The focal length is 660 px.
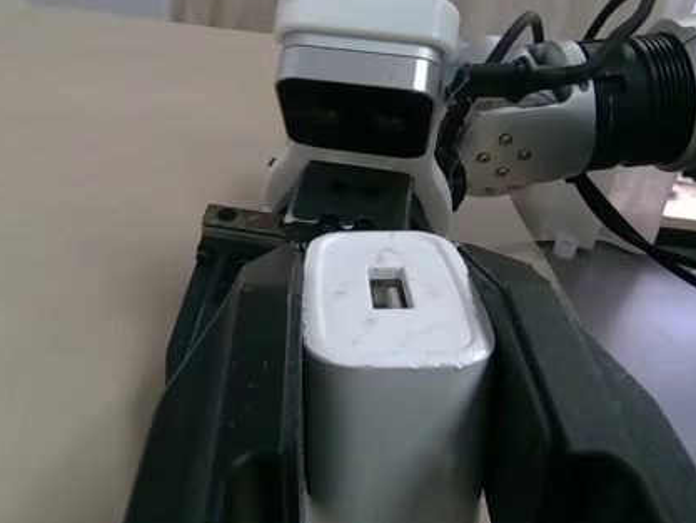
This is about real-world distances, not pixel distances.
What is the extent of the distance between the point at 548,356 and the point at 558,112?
8.10 inches

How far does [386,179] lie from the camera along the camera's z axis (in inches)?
7.94

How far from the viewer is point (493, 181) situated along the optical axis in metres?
0.270

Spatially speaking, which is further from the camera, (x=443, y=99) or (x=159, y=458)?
(x=443, y=99)

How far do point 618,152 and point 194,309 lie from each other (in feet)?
0.603

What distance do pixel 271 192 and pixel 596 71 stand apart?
0.448ft

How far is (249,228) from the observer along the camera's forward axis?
202 millimetres

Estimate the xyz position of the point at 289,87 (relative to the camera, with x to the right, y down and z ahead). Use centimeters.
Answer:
(-1.5, -4.6, 17.0)

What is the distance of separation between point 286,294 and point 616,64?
0.230m

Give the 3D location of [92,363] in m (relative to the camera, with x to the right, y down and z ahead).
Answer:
(-0.090, 0.036, 0.228)

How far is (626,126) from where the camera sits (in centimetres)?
26.2

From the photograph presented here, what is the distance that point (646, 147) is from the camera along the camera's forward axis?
27.0 centimetres

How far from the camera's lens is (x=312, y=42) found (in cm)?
16.8

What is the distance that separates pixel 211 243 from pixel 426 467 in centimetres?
13.9

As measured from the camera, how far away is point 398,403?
0.072 meters

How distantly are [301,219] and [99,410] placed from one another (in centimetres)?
9.2

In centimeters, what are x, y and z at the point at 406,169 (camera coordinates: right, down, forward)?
(1.8, -2.8, 20.3)

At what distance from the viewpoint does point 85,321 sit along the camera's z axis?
24.6 centimetres

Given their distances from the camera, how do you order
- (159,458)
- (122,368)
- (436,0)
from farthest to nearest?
(122,368), (436,0), (159,458)

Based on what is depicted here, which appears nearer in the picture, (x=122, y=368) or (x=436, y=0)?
(x=436, y=0)

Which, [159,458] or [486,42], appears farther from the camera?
[486,42]

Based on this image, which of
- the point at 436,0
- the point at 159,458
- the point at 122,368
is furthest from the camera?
the point at 122,368

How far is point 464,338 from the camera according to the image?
0.245 ft
